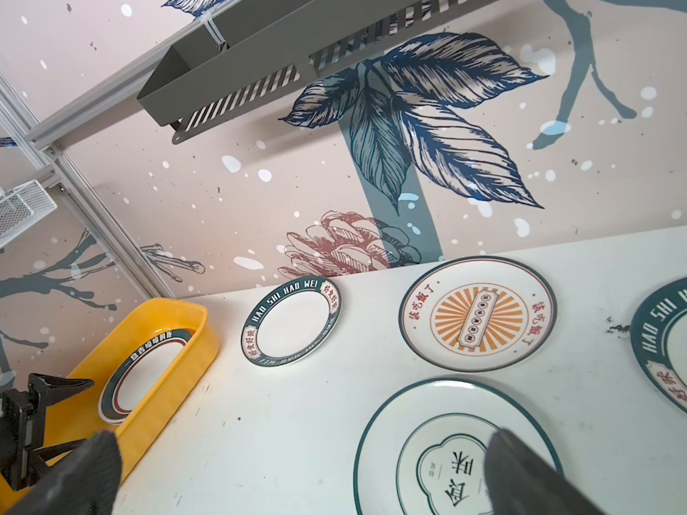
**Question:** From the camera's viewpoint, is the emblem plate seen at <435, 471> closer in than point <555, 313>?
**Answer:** Yes.

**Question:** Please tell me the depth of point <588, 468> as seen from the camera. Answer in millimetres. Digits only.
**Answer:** 342

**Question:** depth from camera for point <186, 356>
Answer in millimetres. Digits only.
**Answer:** 550

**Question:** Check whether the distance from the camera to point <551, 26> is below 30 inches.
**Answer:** Yes.

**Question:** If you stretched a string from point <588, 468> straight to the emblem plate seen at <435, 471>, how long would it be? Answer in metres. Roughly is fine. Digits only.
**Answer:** 0.12

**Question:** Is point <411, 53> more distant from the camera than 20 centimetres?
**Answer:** Yes.

